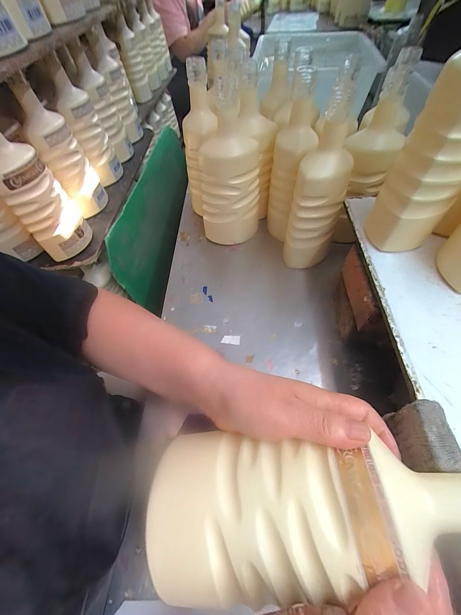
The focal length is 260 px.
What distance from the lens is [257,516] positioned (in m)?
0.17

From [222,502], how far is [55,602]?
118mm

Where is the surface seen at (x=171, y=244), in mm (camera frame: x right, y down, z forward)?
(-149, -159, 657)

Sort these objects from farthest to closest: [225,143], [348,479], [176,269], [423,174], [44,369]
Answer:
[176,269] → [225,143] → [423,174] → [44,369] → [348,479]

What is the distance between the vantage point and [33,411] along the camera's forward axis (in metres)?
0.20

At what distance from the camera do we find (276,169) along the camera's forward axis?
43.8 cm

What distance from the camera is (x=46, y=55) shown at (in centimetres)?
46.6

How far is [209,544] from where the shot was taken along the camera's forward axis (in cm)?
17.3

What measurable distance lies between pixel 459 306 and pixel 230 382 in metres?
0.26

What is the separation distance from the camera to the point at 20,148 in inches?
15.44

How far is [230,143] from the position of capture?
382mm

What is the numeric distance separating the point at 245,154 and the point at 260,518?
17.30 inches

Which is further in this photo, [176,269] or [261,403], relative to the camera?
[176,269]

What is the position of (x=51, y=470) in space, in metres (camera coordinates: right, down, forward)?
(-0.135, 0.123, 0.197)

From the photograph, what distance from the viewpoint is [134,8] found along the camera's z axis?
72.2 cm

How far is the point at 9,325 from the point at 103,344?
0.303 ft

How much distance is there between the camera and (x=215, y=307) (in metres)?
0.44

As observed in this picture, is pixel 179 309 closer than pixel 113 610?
No

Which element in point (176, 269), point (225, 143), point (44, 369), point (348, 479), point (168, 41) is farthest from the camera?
point (168, 41)

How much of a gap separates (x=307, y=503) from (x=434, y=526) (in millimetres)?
76

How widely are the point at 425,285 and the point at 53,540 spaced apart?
0.41 m

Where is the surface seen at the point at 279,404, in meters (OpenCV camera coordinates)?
(0.036, 0.071, 0.192)

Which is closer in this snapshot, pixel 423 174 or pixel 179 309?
pixel 423 174
